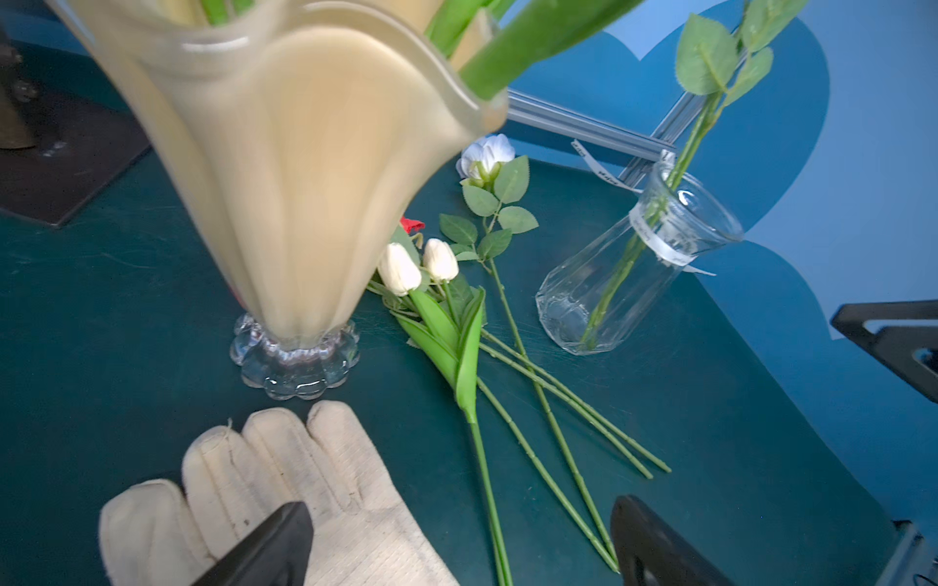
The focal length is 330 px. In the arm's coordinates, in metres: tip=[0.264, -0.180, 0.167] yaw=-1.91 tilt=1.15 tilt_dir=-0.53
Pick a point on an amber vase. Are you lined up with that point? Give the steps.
Amber vase: at (304, 178)
Going straight down, the gripper lands at: (371, 540)
Gap right in the image ≈ -0.064 m
Gap up in the image ≈ 0.074 m
Image right, in the arm's axes = (cos(yaw), sin(yaw)) = (cos(-1.91), sin(-1.91)) = (-0.333, -0.943)
Image up, in the arm's axes = (-sin(yaw), cos(yaw)) = (0.943, -0.333)
Move = gap right · image right + gap up · image up = -0.064 · (-0.333, -0.943) + 0.074 · (0.943, -0.333) = (0.091, 0.036) m
New position = tip + move = (0.264, -0.180) + (0.091, 0.036) = (0.355, -0.144) m
Distance to move = √(0.091² + 0.036²) = 0.098 m
Lined up (within 0.02 m)? 0.098 ≥ 0.02, so no
